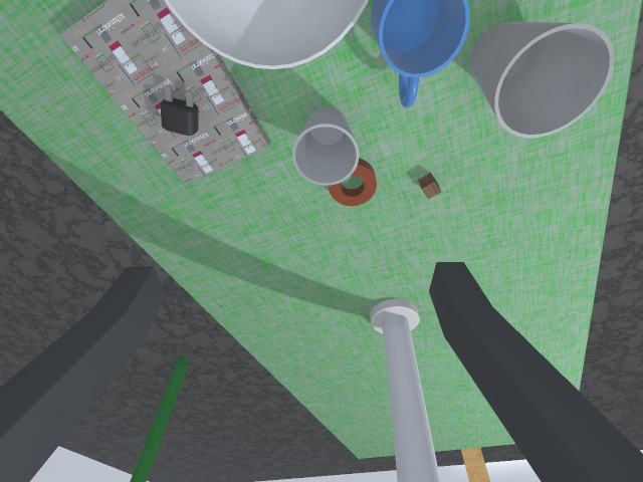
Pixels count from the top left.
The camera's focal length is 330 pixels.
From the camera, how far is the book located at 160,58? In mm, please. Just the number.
343
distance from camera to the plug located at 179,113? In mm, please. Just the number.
354
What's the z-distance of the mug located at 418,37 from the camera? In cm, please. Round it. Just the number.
33
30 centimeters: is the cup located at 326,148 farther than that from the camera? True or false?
true
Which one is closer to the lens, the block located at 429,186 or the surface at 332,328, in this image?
block located at 429,186
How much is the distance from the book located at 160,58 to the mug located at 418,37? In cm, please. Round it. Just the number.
27
